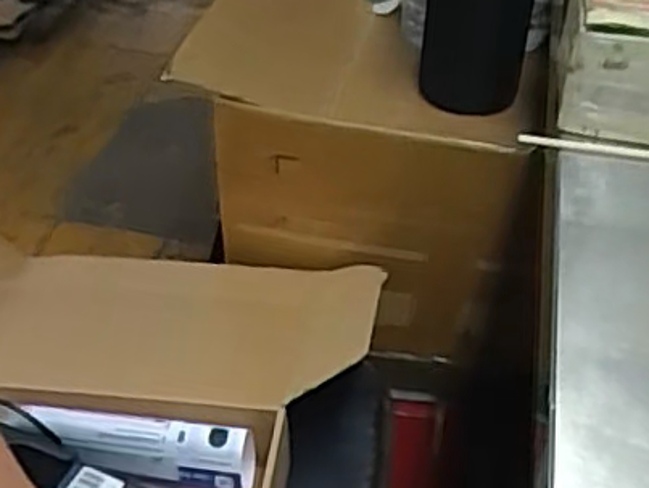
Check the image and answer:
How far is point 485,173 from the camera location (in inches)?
31.01

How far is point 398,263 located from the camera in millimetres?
890

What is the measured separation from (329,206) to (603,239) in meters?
0.264

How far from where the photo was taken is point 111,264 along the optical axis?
89.5 centimetres

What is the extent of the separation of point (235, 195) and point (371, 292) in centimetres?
15.6

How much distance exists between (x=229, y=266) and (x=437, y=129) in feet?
0.795

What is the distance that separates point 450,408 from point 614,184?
0.483 meters

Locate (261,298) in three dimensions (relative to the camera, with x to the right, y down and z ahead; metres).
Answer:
(-0.057, 0.051, 0.856)

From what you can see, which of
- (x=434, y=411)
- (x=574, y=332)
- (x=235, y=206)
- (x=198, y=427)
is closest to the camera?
(x=574, y=332)

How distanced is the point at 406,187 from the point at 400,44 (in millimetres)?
189

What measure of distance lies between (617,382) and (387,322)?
1.653ft

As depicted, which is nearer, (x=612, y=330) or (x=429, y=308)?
(x=612, y=330)

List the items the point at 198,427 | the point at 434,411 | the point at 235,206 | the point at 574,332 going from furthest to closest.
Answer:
the point at 434,411 → the point at 235,206 → the point at 198,427 → the point at 574,332

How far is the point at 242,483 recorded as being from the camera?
63.2cm

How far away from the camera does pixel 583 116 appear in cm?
62.4

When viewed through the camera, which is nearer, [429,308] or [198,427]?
[198,427]

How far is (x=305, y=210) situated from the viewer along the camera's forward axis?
2.805 feet

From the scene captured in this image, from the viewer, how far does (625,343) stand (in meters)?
0.477

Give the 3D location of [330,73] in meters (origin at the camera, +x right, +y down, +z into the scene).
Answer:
(0.007, -0.160, 0.856)

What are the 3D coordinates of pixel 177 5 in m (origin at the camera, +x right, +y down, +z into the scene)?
(-0.386, -0.637, 2.490)

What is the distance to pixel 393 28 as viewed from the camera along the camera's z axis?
0.945 m

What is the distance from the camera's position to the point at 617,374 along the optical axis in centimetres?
46.3
